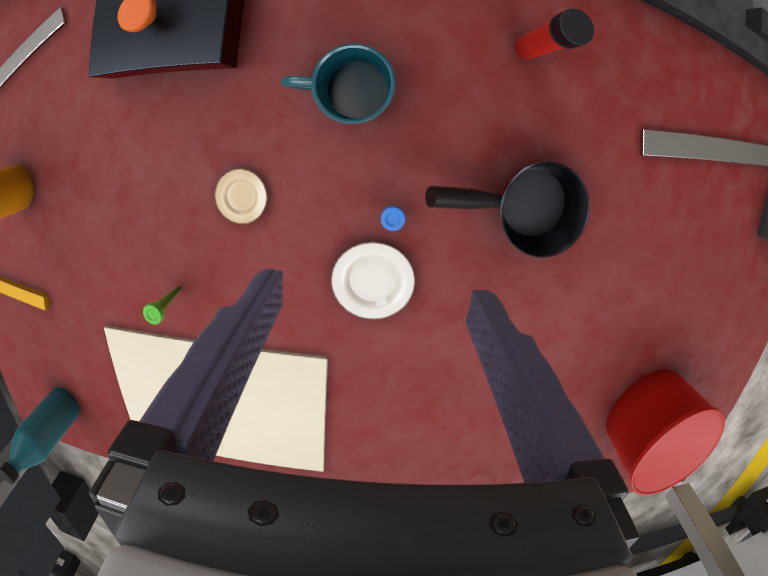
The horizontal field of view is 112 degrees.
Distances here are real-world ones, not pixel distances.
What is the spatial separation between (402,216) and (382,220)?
0.071ft

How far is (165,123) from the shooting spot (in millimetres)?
397

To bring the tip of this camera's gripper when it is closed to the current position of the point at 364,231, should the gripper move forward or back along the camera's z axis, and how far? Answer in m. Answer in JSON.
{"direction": "forward", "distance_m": 0.290}

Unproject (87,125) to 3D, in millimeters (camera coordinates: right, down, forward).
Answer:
(-392, -215, 388)

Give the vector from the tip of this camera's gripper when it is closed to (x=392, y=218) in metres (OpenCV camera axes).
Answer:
(0.012, -0.078, 0.247)

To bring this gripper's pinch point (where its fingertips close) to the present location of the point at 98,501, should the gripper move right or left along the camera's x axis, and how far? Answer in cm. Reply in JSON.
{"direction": "left", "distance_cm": 5.0}

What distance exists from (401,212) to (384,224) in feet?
0.073

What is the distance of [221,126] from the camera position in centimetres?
40.3

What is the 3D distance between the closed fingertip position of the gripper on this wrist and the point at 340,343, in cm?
36.3

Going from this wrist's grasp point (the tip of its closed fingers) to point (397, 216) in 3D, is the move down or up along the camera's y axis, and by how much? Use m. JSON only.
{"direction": "up", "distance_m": 0.080}

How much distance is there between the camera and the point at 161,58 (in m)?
0.322

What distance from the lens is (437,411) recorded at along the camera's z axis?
1.877 ft

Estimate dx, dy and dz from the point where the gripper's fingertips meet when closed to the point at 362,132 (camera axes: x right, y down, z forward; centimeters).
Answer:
(-2.1, -17.5, 24.3)

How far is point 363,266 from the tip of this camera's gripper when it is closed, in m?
0.305

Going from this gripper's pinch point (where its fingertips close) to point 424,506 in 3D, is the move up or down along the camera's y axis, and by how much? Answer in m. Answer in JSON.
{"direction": "down", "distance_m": 0.030}

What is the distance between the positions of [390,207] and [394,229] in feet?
0.080

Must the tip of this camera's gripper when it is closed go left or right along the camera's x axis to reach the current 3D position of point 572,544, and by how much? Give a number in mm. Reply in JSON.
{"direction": "right", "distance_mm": 33}

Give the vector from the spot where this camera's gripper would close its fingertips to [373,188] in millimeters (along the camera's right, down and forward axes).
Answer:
(-9, -117, 270)

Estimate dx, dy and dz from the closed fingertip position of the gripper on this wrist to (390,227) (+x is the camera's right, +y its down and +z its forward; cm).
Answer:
(1.0, -6.9, 24.9)

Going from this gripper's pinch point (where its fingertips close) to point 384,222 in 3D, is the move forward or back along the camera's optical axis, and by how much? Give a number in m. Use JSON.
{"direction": "forward", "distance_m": 0.247}
